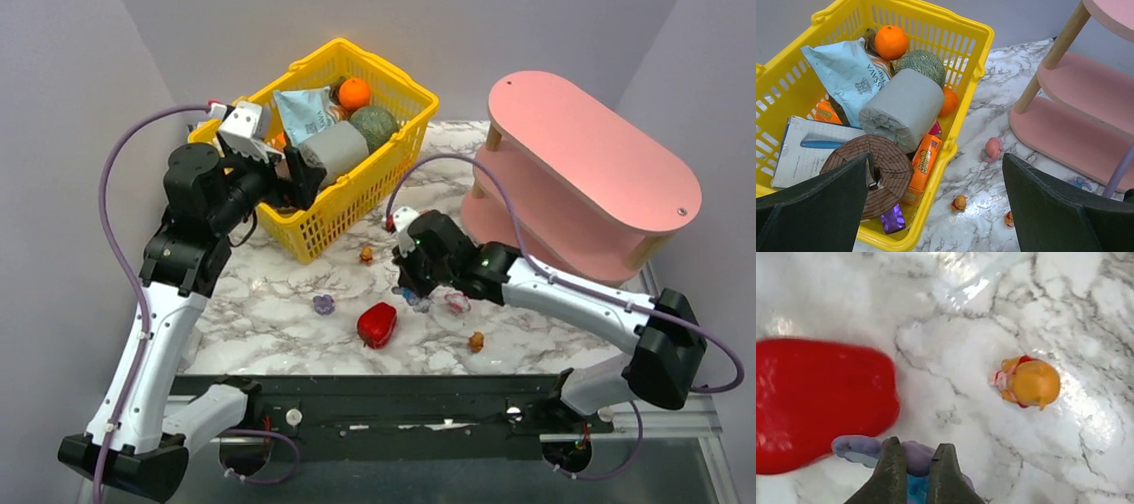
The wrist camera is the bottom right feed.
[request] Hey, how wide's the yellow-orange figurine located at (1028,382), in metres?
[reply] 0.026
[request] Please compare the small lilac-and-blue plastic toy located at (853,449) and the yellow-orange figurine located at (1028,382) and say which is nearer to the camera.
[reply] small lilac-and-blue plastic toy
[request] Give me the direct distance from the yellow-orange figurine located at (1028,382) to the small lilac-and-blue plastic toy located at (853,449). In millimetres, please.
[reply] 101
